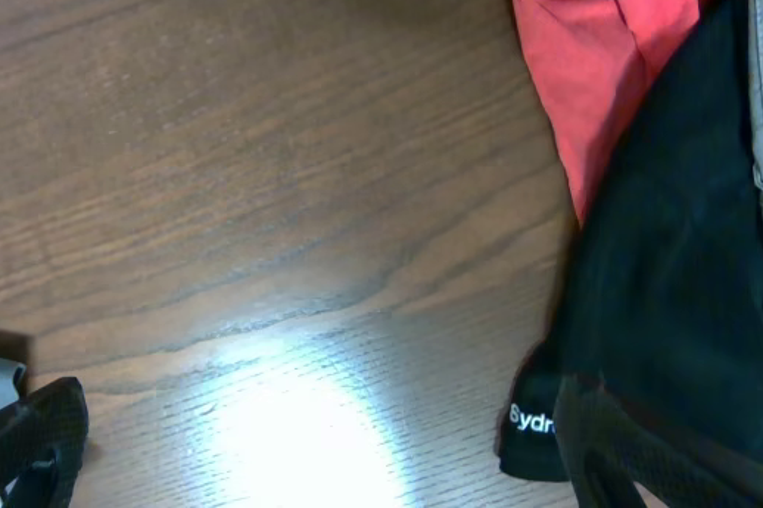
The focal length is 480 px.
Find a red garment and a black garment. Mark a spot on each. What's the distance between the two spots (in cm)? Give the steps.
Red garment: pixel (604, 27), depth ~ 22.2 cm
Black garment: pixel (663, 333), depth ~ 23.4 cm
Offset across the image ~ 15.0 cm
Depth offset = 23.4 - 22.2 = 1.2 cm
Straight-line distance = sqrt(offset across the image**2 + depth offset**2) = sqrt(15.0**2 + 1.2**2) = 15.0 cm
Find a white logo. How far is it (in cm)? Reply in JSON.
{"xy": [538, 421], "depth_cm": 25.0}
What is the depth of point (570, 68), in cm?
22.5
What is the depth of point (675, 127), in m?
0.21
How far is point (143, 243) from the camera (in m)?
0.26
